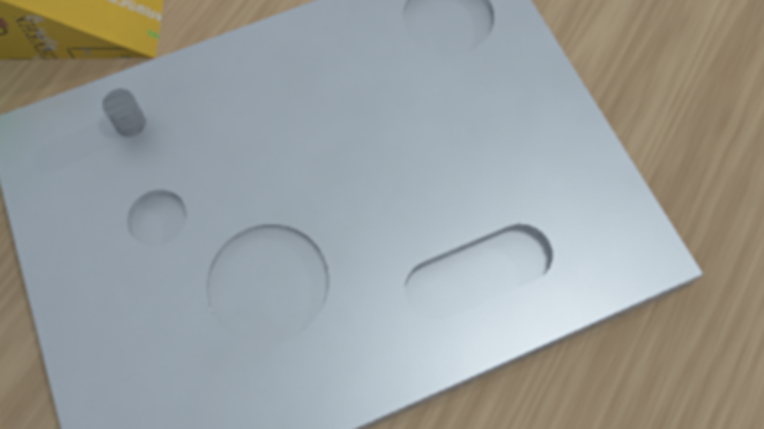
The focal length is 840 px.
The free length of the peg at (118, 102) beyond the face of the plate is 0.6 in.
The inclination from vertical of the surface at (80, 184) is 90 deg.
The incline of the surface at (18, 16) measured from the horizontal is 90 deg.
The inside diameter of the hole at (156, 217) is 0.8 in.
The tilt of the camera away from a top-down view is 21 deg.
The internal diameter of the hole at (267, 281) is 1.6 in.
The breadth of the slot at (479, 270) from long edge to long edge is 0.8 in.
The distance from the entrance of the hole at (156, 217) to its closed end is 0.2 in.
